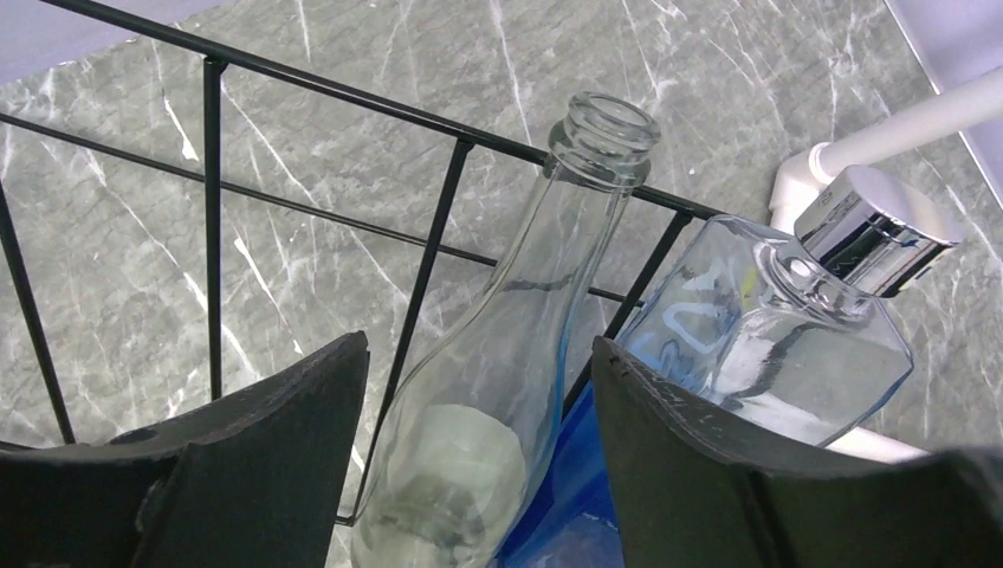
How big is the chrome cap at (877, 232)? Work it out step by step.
Real span ≈ 3.3 cm
Opposite edges: (829, 185), (920, 275)
Span in pixels = sqrt((920 - 829)^2 + (275 - 185)^2) = 128 px
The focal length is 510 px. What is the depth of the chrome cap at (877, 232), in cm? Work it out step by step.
Distance = focal length * real span / span in pixels = 510 * 3.3 / 128 = 13.1 cm
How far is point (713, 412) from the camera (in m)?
0.091
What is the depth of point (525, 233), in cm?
17.3
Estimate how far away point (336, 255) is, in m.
0.363
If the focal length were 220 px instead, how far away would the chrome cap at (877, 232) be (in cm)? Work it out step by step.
Distance = focal length * real span / span in pixels = 220 * 3.3 / 128 = 5.7 cm
